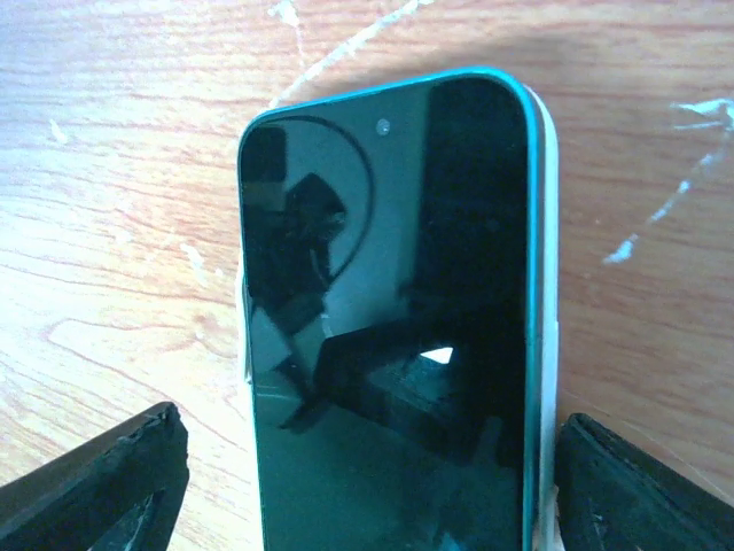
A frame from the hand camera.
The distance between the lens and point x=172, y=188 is 14.2cm.
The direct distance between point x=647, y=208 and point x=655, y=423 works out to 4.3cm.
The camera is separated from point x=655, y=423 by 8.9cm.
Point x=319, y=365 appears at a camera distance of 10.2cm.
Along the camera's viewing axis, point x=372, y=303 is 9.5cm out.
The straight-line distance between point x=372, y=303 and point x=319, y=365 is 2.0cm.
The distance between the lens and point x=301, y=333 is 10.3cm.
